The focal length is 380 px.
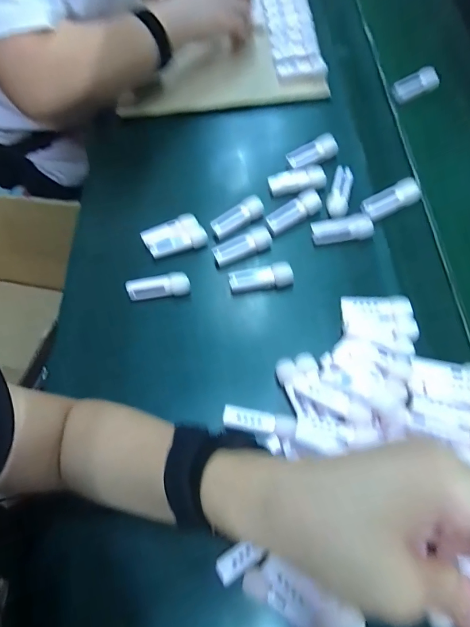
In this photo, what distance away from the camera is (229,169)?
53.7 cm

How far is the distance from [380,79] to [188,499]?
64.2 centimetres

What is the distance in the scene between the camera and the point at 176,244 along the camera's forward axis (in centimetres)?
42.8

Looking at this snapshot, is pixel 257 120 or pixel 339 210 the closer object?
pixel 339 210

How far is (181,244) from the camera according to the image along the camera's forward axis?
42.8 centimetres

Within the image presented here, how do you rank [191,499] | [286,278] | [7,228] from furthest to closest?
[7,228] → [286,278] → [191,499]

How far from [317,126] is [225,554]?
1.696ft

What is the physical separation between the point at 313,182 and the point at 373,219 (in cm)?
8.2

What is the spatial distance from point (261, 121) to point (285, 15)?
0.767 ft

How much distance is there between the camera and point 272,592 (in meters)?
0.269

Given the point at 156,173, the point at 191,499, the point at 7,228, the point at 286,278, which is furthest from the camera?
the point at 7,228

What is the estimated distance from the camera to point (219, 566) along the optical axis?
0.283m

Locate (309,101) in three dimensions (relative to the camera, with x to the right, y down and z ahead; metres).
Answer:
(0.103, -0.293, 0.541)

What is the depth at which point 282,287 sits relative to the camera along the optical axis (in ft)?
1.331

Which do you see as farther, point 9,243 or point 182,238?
point 9,243

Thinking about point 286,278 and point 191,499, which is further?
point 286,278

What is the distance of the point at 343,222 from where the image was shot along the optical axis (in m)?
0.417

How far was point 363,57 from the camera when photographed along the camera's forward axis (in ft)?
1.924

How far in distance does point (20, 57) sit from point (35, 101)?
45mm

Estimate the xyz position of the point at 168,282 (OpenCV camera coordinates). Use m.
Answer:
(-0.070, -0.033, 0.401)

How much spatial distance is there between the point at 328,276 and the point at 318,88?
0.937 ft

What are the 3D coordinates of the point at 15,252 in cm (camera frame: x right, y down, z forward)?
(-47.4, -13.4, 82.1)

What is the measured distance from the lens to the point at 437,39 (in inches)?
47.49
